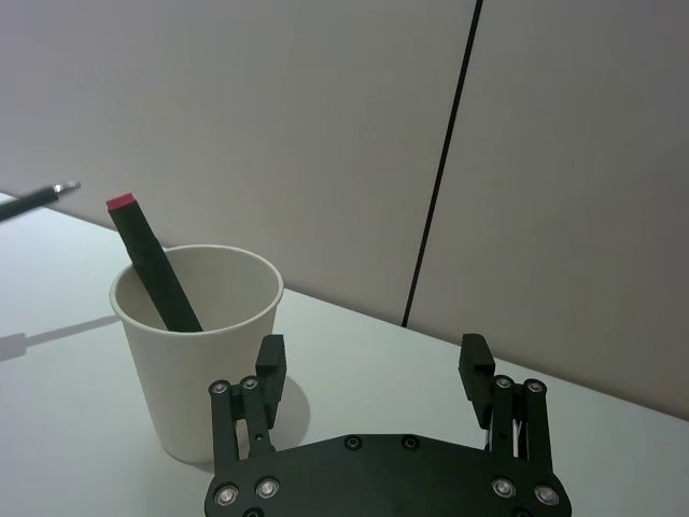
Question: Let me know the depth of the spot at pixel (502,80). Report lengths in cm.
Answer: 29.1 cm

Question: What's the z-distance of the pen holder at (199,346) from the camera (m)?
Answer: 0.204 m

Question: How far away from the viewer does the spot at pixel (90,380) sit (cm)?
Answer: 30.4 cm

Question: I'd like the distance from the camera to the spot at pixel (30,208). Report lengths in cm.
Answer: 27.5 cm

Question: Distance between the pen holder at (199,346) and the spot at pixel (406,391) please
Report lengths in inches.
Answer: 7.4 in

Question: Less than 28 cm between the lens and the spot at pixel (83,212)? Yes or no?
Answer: no

